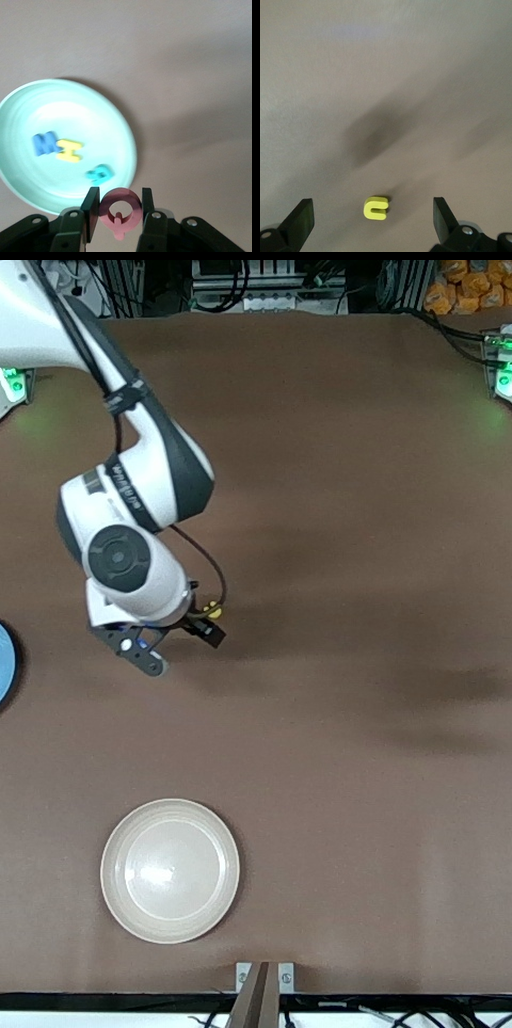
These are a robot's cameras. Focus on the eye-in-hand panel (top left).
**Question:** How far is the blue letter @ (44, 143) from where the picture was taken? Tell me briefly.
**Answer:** The blue letter @ (44, 143) is at a depth of 11 inches.

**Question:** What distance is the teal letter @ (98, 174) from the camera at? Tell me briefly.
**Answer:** From the lens, the teal letter @ (98, 174) is about 12 inches away.

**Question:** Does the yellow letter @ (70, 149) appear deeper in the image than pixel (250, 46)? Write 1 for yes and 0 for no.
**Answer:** 1

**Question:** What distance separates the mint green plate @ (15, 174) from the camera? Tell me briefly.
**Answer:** The mint green plate @ (15, 174) is at a depth of 12 inches.

